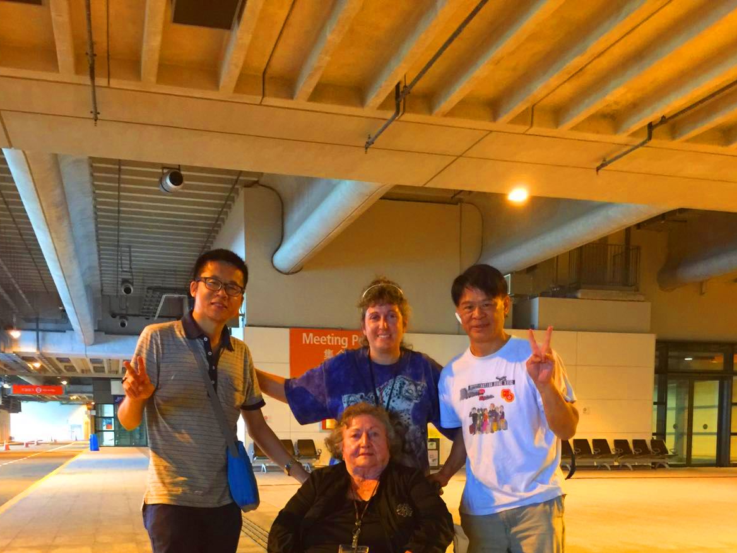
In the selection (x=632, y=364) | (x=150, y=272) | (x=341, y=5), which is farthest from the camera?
(x=150, y=272)

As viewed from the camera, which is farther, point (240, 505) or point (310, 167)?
point (310, 167)

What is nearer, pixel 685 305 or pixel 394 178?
pixel 394 178

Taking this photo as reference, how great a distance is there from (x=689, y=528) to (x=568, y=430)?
18.3ft

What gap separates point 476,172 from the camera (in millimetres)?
6139

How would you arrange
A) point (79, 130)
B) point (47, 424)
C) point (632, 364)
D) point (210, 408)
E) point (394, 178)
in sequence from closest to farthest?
point (210, 408) → point (79, 130) → point (394, 178) → point (632, 364) → point (47, 424)

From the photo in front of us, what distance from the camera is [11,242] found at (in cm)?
1354

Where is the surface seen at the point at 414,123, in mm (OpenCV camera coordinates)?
(372, -1246, 5324)

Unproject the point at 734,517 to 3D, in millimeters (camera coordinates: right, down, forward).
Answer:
(4076, 2686, 7269)

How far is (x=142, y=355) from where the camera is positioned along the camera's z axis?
201 centimetres

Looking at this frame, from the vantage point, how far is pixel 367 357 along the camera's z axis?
235 centimetres

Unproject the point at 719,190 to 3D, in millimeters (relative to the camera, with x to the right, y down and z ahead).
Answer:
(3581, -878, 6661)

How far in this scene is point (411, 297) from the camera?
42.9ft

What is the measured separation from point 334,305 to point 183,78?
321 inches

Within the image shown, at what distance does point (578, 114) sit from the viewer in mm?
5223

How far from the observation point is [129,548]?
217 inches

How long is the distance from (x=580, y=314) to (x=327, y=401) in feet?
40.2

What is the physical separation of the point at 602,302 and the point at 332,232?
734cm

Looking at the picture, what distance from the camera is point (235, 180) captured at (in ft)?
35.7

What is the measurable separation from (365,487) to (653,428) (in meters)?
15.1

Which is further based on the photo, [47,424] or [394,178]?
[47,424]

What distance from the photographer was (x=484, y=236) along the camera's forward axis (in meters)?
13.5

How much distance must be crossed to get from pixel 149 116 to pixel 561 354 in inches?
402
